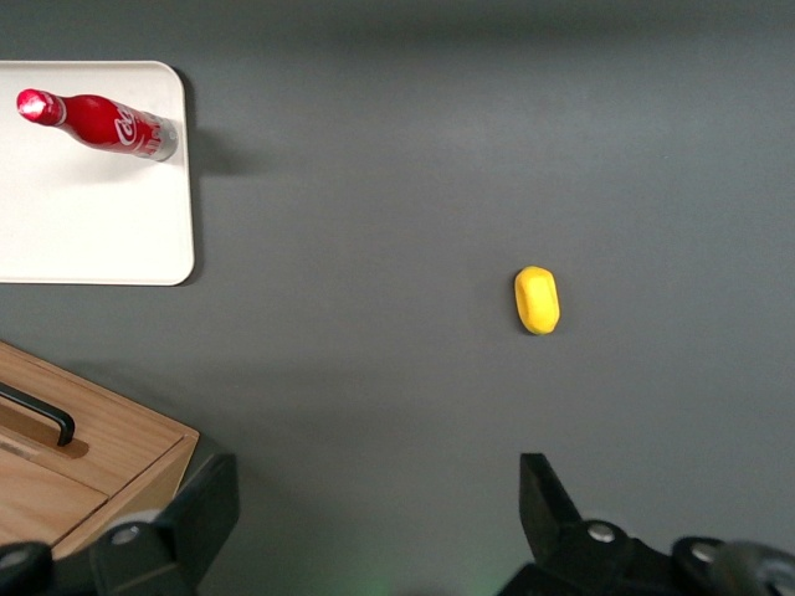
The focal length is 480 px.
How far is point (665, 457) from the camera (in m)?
0.62
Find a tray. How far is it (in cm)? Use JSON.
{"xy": [92, 216], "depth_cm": 59.9}
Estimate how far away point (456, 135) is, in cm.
56.5
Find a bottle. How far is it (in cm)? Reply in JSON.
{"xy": [101, 123], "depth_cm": 45.8}
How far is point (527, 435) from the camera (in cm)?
62.7
